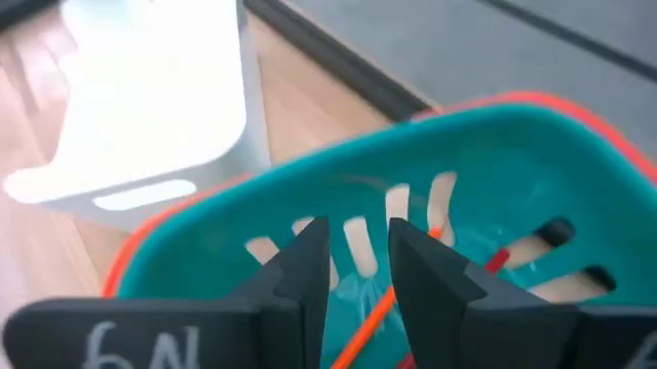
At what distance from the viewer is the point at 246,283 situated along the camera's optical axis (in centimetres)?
6.6

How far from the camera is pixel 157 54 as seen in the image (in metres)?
0.315

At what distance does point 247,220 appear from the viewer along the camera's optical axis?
159 mm

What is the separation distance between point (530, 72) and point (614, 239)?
114.8 cm

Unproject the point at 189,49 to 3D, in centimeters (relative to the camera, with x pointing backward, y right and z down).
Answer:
(-31.5, -13.1, -12.6)

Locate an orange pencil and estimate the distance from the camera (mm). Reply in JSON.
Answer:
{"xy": [376, 313], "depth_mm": 200}

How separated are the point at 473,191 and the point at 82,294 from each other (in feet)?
0.898

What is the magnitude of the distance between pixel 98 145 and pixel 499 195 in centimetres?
28.1

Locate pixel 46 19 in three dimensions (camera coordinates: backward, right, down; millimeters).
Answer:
(-408, -346, -200)

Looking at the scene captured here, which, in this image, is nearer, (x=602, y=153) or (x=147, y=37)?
(x=602, y=153)

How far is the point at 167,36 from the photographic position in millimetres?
308

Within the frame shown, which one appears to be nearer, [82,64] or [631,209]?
[631,209]

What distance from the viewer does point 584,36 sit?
3.855 ft

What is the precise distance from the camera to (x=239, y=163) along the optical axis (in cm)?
19.1

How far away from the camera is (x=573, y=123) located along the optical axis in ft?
0.455

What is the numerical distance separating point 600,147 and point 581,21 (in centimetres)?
146.6

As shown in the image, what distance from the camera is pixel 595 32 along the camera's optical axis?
46.36 inches
